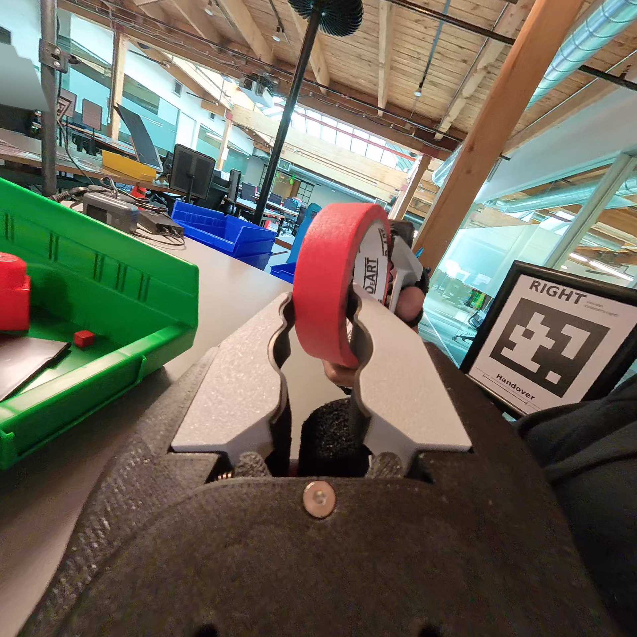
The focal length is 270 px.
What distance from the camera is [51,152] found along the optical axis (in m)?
0.547

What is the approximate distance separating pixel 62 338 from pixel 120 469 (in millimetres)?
254

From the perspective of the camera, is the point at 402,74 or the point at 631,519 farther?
the point at 402,74

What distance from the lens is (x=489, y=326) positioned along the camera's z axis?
63.2 centimetres

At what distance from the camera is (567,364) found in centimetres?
50.8

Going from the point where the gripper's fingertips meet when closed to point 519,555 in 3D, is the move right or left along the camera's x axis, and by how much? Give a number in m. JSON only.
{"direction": "right", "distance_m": 0.032}

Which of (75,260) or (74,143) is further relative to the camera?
(74,143)

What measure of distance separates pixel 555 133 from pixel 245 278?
4614 mm

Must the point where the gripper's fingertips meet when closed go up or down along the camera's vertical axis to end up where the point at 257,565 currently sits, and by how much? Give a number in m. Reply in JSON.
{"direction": "down", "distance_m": 0.056}

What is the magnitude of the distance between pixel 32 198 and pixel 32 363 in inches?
5.93

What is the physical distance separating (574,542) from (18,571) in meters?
0.336

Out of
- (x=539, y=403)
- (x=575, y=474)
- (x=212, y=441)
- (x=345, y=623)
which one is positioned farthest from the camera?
(x=539, y=403)

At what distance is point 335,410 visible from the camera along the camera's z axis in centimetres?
22.0

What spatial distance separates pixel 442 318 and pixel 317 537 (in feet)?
17.569

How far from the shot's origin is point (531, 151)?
3634 millimetres

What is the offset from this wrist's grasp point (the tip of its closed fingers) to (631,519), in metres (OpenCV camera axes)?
(0.218, 0.157, 0.034)

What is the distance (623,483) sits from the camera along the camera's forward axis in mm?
205

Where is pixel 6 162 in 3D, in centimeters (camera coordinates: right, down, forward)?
(-160.7, -80.4, 137.6)

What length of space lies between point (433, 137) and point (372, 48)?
6.122 ft

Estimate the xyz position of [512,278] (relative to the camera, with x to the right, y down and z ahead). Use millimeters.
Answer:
(431, -88, 595)

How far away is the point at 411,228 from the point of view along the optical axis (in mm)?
308

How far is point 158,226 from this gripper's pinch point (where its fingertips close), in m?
0.615

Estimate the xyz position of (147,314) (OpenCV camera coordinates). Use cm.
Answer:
(-15.7, -0.4, 24.6)

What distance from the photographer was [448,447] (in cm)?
6.2

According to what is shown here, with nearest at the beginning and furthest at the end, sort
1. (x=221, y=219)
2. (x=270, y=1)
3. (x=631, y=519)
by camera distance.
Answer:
(x=631, y=519) → (x=221, y=219) → (x=270, y=1)

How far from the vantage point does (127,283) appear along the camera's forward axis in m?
0.242
